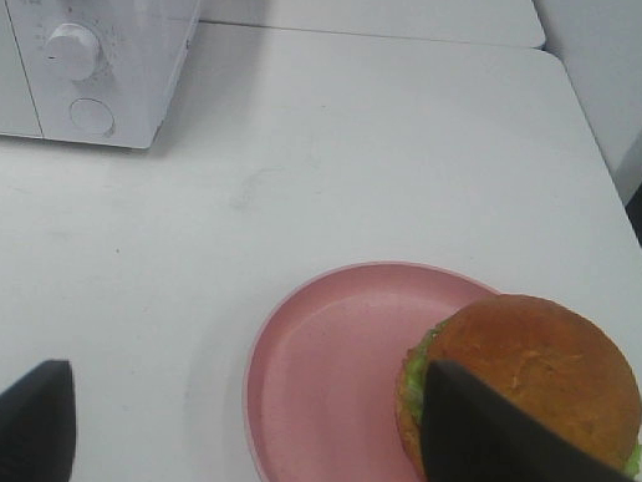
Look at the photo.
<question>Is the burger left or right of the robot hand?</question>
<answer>Right.</answer>
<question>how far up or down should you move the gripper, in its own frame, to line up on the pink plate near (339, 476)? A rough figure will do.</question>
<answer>Down: 177 millimeters.</answer>
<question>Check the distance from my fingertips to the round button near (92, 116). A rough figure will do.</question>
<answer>429 millimeters.</answer>
